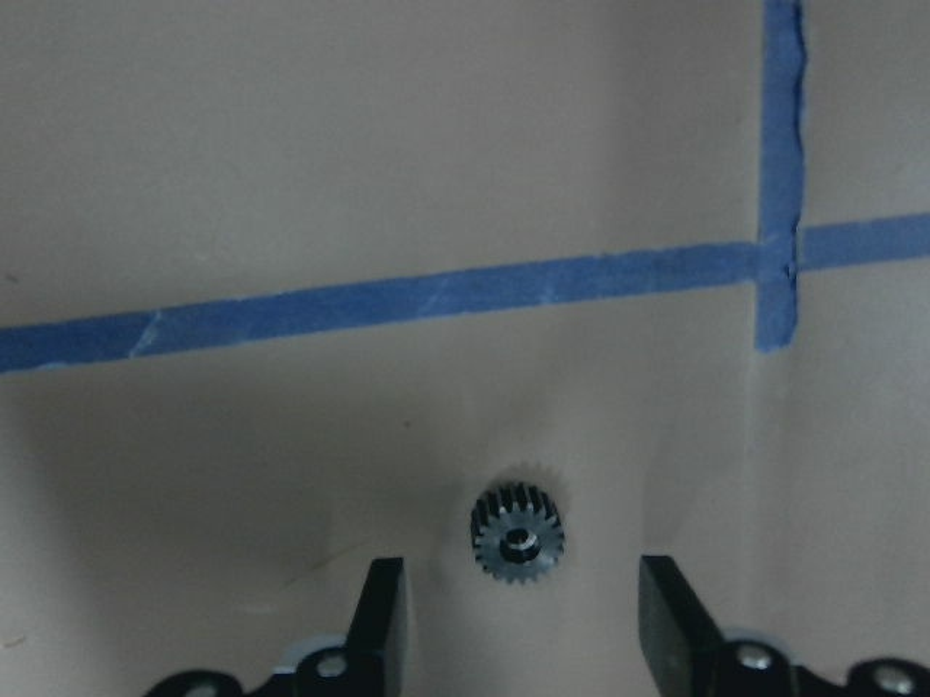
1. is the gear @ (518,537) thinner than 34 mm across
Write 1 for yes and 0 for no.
1
